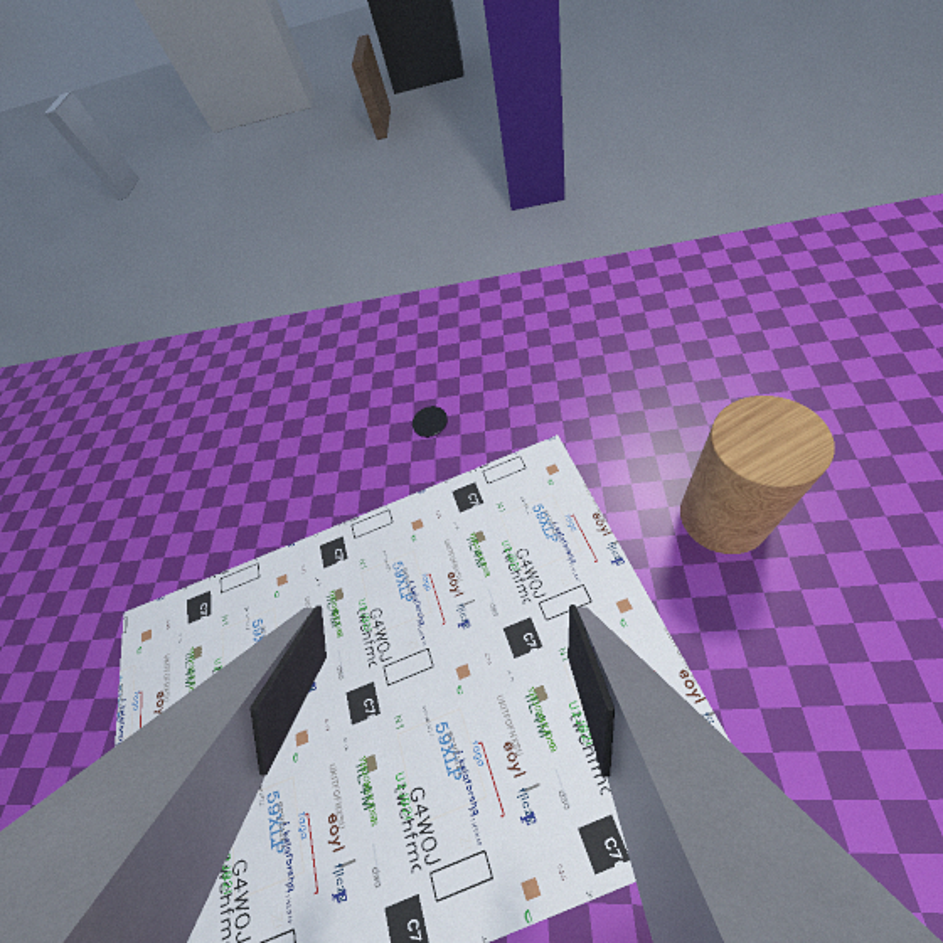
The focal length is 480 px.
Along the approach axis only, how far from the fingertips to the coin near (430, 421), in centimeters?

Close to 20.6 cm.

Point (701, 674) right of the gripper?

yes

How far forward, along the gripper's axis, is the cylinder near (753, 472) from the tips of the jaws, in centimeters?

It's 6.5 cm.

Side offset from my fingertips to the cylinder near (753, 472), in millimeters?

Just about 117 mm right.

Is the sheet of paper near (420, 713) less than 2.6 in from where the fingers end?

no

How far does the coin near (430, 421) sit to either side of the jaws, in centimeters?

2.4 cm left or so.

